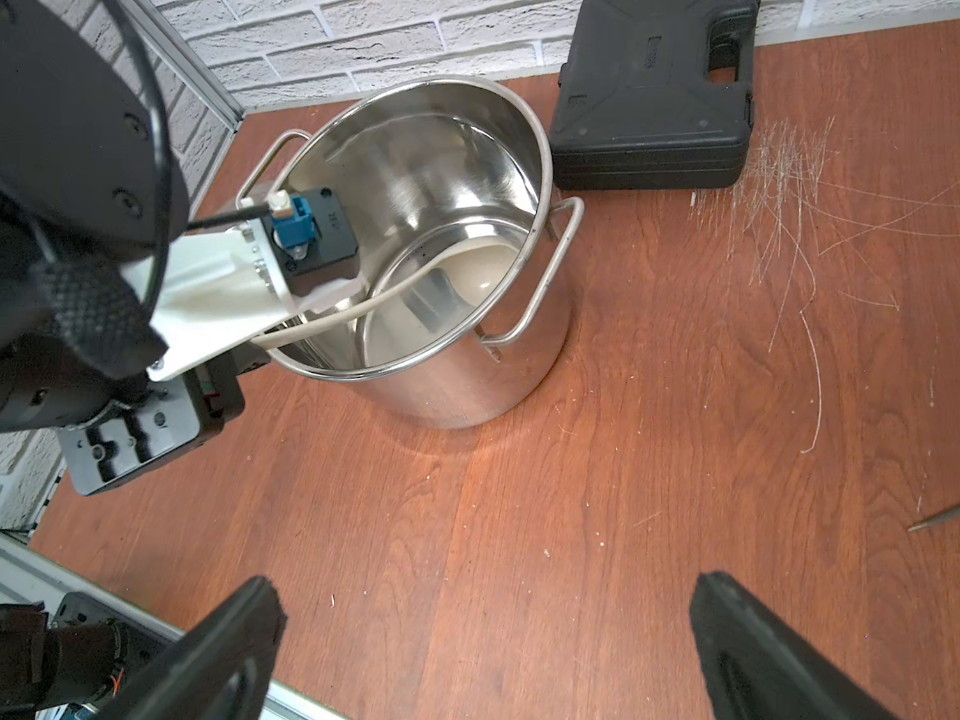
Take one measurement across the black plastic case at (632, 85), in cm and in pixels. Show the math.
Real size ≈ 18.4 cm
Edge pixels: (560, 85), (750, 85)
Size in the image = 750 − 560 = 190 px
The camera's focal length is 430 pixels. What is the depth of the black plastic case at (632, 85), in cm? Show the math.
Distance = focal length × real size ÷ size in the image = 430 × 18.4 ÷ 190 = 41.6 cm
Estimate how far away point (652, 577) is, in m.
0.331
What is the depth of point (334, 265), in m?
0.181
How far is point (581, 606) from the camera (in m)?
0.337
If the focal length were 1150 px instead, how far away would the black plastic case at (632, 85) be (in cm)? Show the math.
Distance = focal length × real size ÷ size in the image = 1150 × 18.4 ÷ 190 = 111.4 cm
